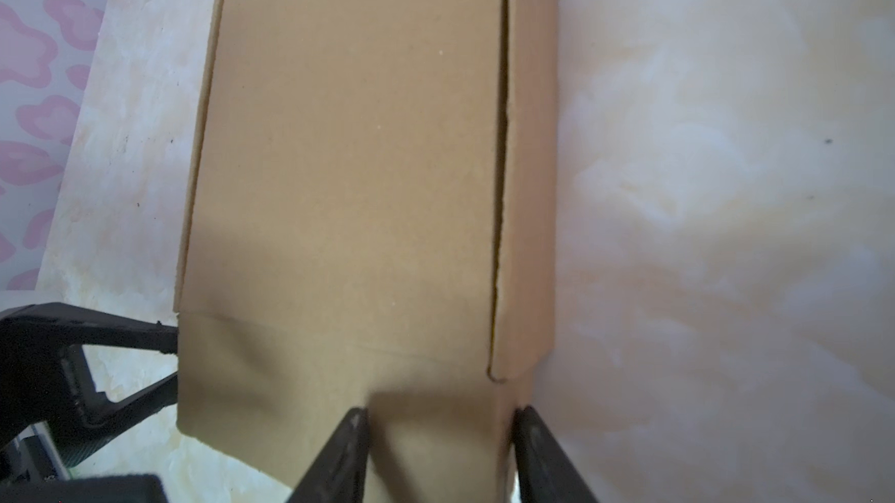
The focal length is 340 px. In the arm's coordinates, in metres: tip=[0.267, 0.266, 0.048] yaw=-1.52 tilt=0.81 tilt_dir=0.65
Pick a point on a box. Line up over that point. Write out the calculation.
Box: pixel (365, 284)
Going straight down, the gripper lands at: (435, 427)
Error right in the image ≈ -0.016 m
Error up in the image ≈ 0.037 m
Image right, in the arm's axes = (cos(yaw), sin(yaw)) = (cos(-1.52), sin(-1.52)) = (0.051, -0.999)
Image up, in the arm's axes = (-sin(yaw), cos(yaw)) = (0.999, 0.051)
Move = error right · image right + error up · image up = -0.016 · (0.051, -0.999) + 0.037 · (0.999, 0.051) = (0.036, 0.018) m
Target = tip + move = (0.267, 0.266) + (0.036, 0.018) = (0.303, 0.284) m
Distance to move = √(0.036² + 0.018²) = 0.040 m
Already lined up (within 0.02 m)? 0.040 ≥ 0.02, so no
